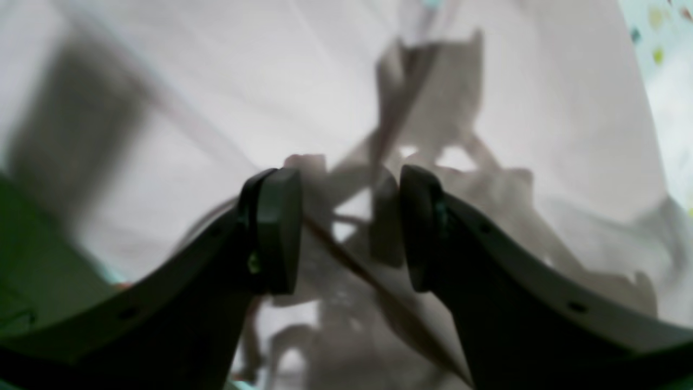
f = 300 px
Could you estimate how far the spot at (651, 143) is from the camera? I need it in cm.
Approx. 14.3 centimetres
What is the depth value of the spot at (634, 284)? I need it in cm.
Approx. 15.0 centimetres
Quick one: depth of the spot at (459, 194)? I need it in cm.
Approx. 15.1 centimetres
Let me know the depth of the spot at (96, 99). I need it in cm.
Approx. 15.2 centimetres
